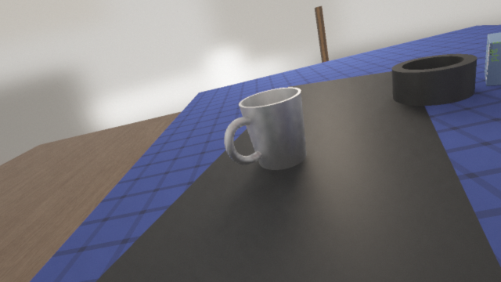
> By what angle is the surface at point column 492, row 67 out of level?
90 deg
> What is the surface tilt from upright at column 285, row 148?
5 deg
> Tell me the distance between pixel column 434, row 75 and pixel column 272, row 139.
9.6 in
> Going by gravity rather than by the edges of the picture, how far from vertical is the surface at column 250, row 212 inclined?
90 deg
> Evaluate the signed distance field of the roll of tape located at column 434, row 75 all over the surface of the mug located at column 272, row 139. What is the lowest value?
7.1 in
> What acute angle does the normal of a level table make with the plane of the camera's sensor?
21 deg
